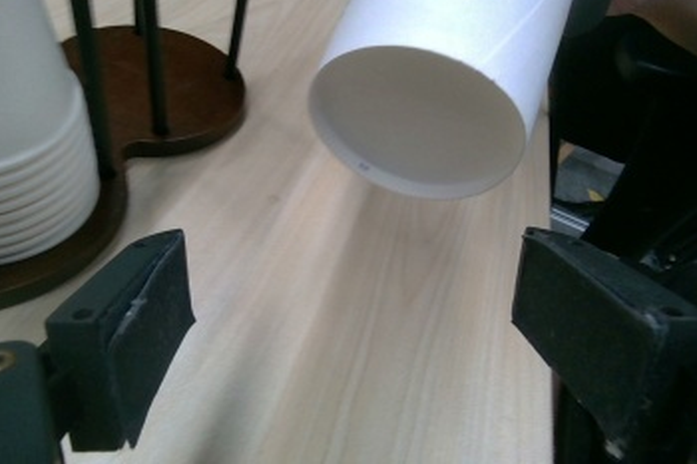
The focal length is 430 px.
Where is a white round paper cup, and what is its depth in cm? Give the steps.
Pixel: (433, 76)
Opposite edges: (329, 44), (537, 106)
Span in the image = sqrt((537 - 329)^2 + (106 - 44)^2) = 217 px
True span ≈ 5.0 cm
Distance = focal length * true span / span in the image = 430 * 5.0 / 217 = 9.9 cm
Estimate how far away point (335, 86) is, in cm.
10.7
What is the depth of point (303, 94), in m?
0.282
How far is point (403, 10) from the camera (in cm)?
9.2
